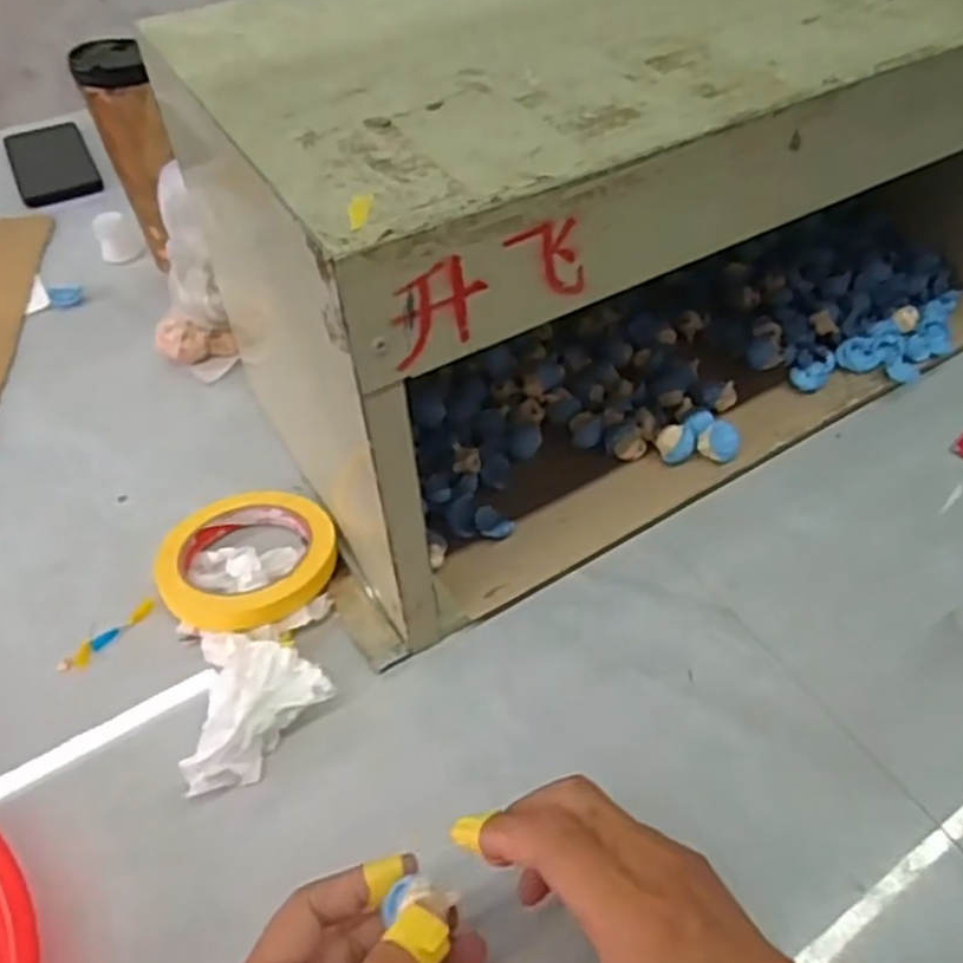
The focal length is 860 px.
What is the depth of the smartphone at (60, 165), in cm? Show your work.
Edge pixels: (12, 175), (91, 154)
Actual span across the view ≈ 8.8 cm
Span in pixels = √((91 − 12)² + (175 − 154)²) = 82 px
Distance from the camera = focal length × actual span / span in pixels = 860 × 8.8 / 82 = 92.3 cm
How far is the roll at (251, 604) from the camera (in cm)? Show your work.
Edge pixels: (154, 561), (337, 561)
Actual span across the view ≈ 11.7 cm
Span in pixels = 337 − 154 = 183 px
Distance from the camera = focal length × actual span / span in pixels = 860 × 11.7 / 183 = 55.0 cm
